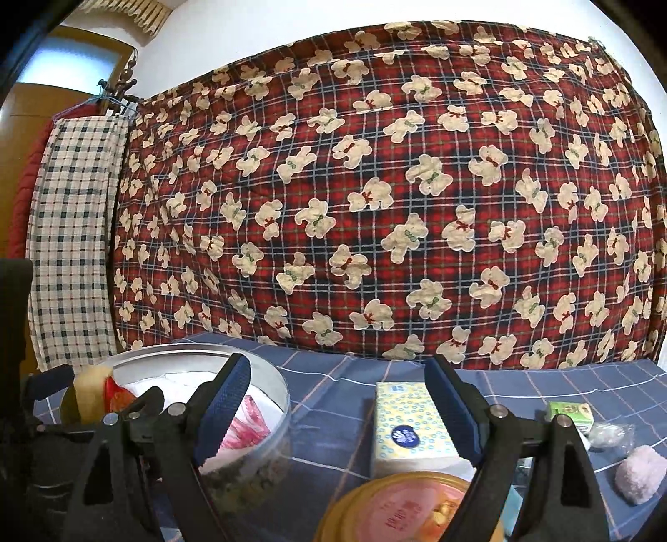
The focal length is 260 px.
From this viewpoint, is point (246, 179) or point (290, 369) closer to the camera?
point (290, 369)

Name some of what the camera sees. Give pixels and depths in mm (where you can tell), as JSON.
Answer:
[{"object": "red teddy-print quilt", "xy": [375, 209], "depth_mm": 405}, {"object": "pink lid", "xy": [400, 509]}, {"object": "basin", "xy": [279, 384]}, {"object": "crumpled clear wrap", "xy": [609, 434]}, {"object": "yellow-patterned tissue box", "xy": [411, 421], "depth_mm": 201}, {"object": "green carton", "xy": [571, 411]}]

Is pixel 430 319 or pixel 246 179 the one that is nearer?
pixel 430 319

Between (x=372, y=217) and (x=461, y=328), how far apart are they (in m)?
0.246

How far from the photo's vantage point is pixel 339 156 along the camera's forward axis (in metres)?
0.412

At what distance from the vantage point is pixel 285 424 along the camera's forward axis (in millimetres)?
187

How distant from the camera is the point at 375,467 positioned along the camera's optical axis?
0.162 meters

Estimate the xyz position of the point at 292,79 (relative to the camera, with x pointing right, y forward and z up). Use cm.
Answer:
(-9.5, 41.1, 44.8)

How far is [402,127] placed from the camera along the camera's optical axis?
0.382 m

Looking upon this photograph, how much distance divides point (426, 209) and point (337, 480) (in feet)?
1.274

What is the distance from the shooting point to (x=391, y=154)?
38.5cm

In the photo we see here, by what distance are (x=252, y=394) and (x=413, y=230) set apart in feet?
1.134

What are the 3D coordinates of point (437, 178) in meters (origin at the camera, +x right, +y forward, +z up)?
(0.165, 0.370, 0.179)

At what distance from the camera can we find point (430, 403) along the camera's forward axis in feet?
0.742

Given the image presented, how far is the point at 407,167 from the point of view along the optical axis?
0.381 m

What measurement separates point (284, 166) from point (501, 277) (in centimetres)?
43.9

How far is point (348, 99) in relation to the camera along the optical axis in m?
0.411

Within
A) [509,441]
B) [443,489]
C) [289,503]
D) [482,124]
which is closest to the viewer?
[509,441]
